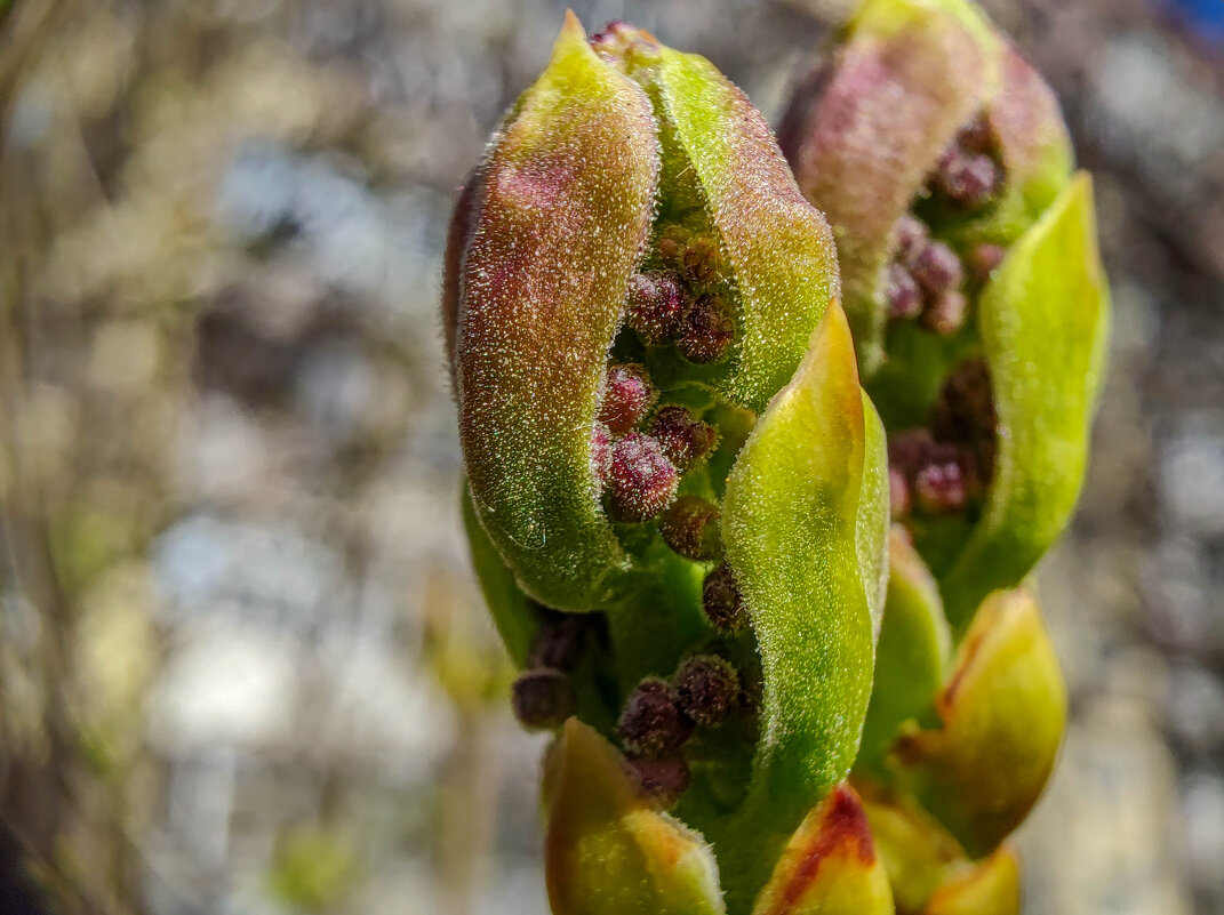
Where along the depth axis is the green leaf near 550,313, counting from the camera?
A) 2 cm
B) 8 cm
C) 4 cm
D) 1 cm
=> C
Distance of the cluster of unopened florets near 929,257 from the lens?
A) 5 cm
B) 9 cm
C) 2 cm
D) 18 cm
=> A
How far is the surface at 569,111 from me, looking through this camera?
A) 7 cm
B) 4 cm
=> B
Give me the range from the camera to the surface at 814,671.
A) 4 cm
B) 7 cm
=> A
For this image, determine the depth of the surface at 678,160.
A) 4 cm
B) 2 cm
=> A
Depth estimate for the surface at 981,89, please.
A) 47 cm
B) 5 cm
C) 10 cm
D) 22 cm
=> B
Distance between the surface at 814,671 and the green leaf near 550,313 please
=> 1 cm
